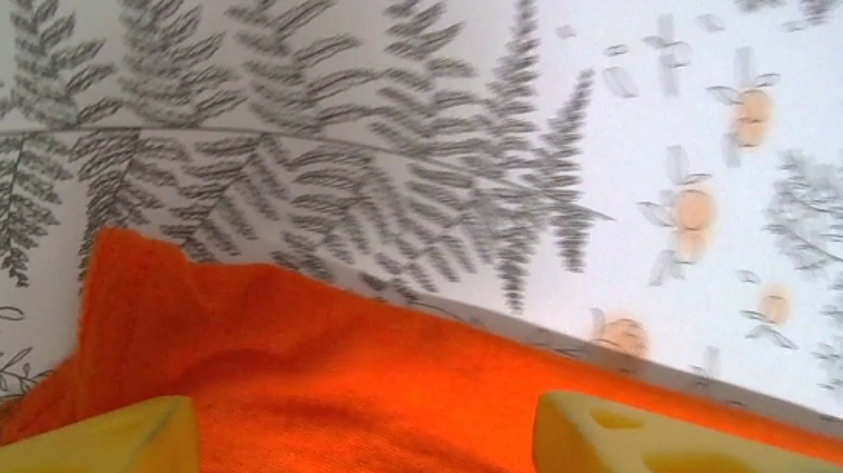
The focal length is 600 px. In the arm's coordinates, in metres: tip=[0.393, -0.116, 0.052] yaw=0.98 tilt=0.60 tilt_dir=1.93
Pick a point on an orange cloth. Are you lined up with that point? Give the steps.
Orange cloth: pixel (366, 424)
Where the gripper would land, going straight down: (316, 380)
Gap right in the picture ≈ 0.011 m
Gap up in the picture ≈ -0.011 m
Picture right, in the arm's axes = (cos(yaw), sin(yaw)) = (cos(0.98), sin(0.98)) = (0.557, 0.830)
Picture up, in the arm's axes = (-sin(yaw), cos(yaw)) = (-0.830, 0.557)
Move = gap right × picture right + gap up × picture up = 0.011 × (0.557, 0.830) + (-0.011) × (-0.830, 0.557) = (0.015, 0.003) m
Goal = tip + move = (0.393, -0.116) + (0.015, 0.003) = (0.408, -0.113) m
Length of the move = √(0.015² + 0.003²) = 0.015 m
Lined up (within 0.02 m)? 0.015 < 0.02, so yes
